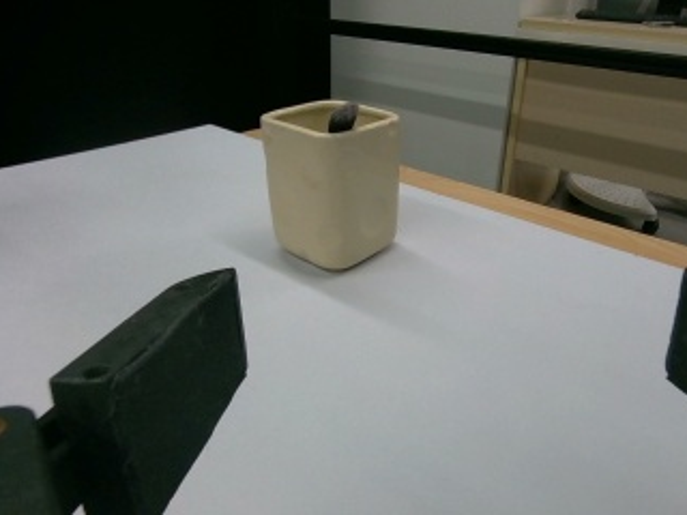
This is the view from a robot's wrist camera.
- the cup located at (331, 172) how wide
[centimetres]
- Something like 9.5 centimetres.
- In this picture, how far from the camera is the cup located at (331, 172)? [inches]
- It's about 12.0 inches away.
